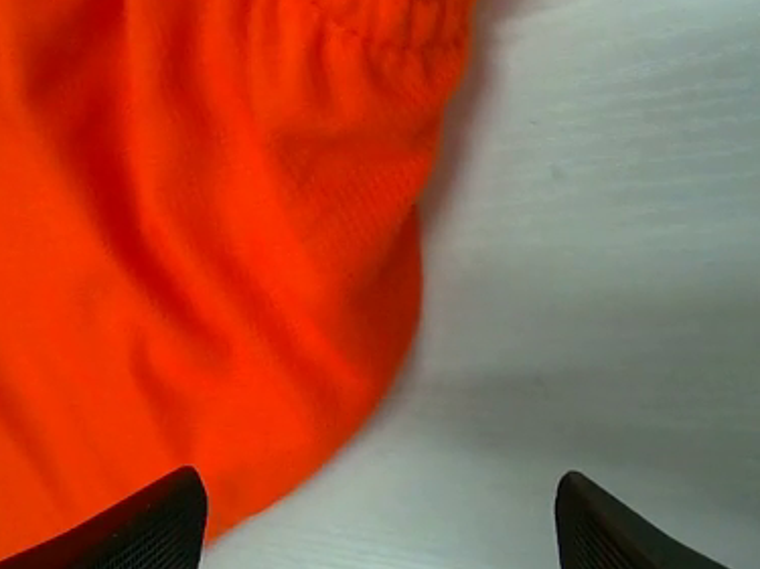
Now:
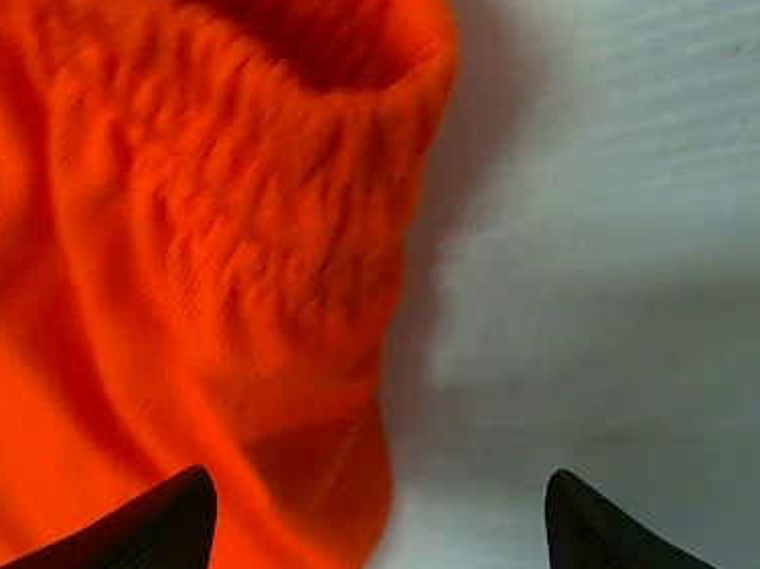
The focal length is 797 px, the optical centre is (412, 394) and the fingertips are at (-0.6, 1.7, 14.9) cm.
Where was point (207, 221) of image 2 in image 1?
out of view
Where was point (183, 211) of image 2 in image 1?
out of view
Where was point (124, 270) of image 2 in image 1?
[190, 46]
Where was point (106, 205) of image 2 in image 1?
out of view
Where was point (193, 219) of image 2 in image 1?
out of view
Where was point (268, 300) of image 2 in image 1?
[355, 41]
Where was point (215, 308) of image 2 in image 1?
[300, 64]
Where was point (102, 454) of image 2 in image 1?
[129, 277]
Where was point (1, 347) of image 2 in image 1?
[41, 147]
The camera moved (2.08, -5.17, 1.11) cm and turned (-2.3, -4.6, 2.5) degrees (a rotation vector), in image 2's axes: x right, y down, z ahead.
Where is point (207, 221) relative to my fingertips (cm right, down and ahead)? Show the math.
Same point in image 1: out of view, so can't triangulate
Estimated depth ≈ 13.1 cm
Right of the camera = (x - centre x) * depth / focal length = (207 - 412) * 13.1 / 797 = -3.4 cm
Down from the camera = (y - centre y) * depth / focal length = (221 - 394) * 13.1 / 797 = -2.8 cm
Offset = (right, down, depth) - fingertips = (-3.4, -2.8, 13.1) - (-0.6, 1.7, 14.9) = (-2.8, -4.5, -1.8) cm
Between the fingers? no
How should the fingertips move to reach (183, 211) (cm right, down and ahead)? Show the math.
Same point in image 1: out of view, so can't triangulate
Estimated depth ≈ 13.4 cm
Right of the camera = (x - centre x) * depth / focal length = (183 - 412) * 13.4 / 797 = -3.9 cm
Down from the camera = (y - centre y) * depth / focal length = (211 - 394) * 13.4 / 797 = -3.1 cm
Offset = (right, down, depth) - fingertips = (-3.9, -3.1, 13.4) - (-0.6, 1.7, 14.9) = (-3.3, -4.8, -1.5) cm
Between the fingers? no
